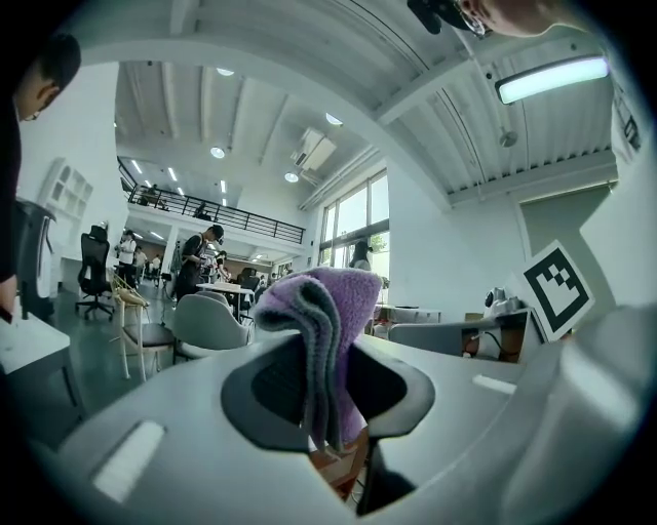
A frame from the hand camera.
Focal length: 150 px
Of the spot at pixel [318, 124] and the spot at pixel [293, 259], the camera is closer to the spot at pixel [318, 124].
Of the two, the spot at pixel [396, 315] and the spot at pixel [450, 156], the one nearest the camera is the spot at pixel [450, 156].
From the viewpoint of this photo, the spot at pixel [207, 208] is 4.76 m away.
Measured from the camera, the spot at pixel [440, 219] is 2.46 m away.
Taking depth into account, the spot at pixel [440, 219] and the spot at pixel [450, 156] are 1.19 m apart.
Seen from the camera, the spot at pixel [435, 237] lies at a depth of 2.50 m.
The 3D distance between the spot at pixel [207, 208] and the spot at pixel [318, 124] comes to 4.79 m.
